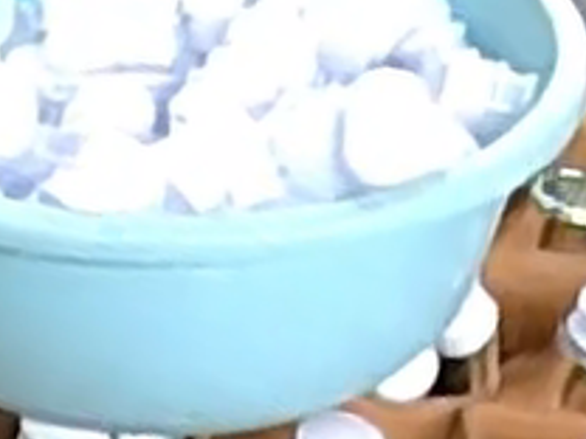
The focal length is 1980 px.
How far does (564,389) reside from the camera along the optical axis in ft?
3.132

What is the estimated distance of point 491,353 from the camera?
94.4 cm

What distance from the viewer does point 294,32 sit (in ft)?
3.054

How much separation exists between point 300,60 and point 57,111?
0.117 meters

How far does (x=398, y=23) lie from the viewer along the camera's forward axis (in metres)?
0.933

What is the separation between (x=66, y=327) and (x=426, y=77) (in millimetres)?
192

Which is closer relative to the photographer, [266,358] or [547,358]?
[266,358]

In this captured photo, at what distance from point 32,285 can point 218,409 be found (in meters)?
0.100

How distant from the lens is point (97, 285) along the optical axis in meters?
0.819

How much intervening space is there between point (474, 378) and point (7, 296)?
9.56 inches

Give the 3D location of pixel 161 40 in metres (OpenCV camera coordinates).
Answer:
(-0.062, -0.085, 0.939)

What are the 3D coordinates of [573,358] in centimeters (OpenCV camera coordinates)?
(13.3, 6.6, 95.2)

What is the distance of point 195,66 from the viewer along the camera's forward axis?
0.912 metres

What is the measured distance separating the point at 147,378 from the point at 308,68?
0.559 feet

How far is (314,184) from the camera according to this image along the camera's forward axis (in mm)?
785

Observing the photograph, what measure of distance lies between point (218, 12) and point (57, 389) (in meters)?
0.210

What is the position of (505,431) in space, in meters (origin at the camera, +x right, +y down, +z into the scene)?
(0.096, 0.097, 0.908)

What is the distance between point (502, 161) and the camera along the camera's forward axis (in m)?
0.787

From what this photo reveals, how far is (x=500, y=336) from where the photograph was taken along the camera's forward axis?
94.8 centimetres
